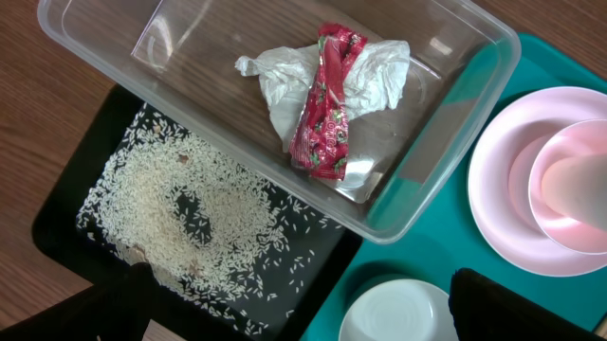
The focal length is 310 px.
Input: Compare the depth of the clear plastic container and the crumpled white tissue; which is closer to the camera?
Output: The crumpled white tissue
